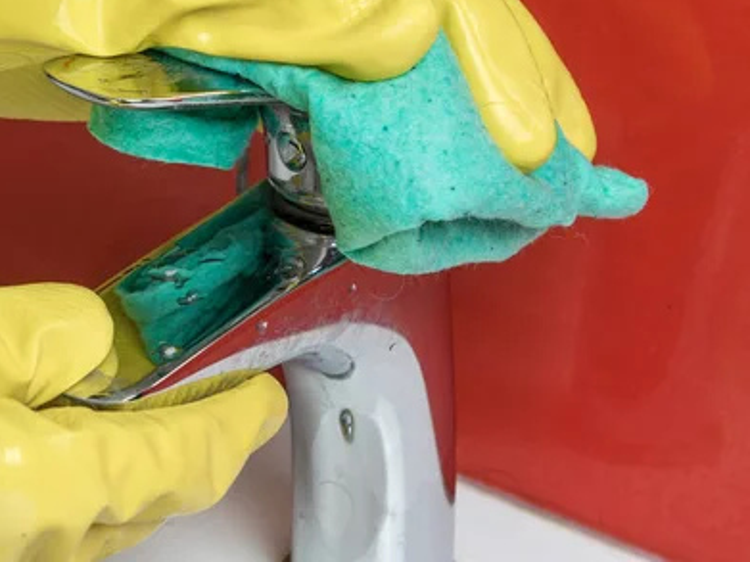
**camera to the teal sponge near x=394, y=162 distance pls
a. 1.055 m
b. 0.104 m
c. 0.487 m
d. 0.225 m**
c

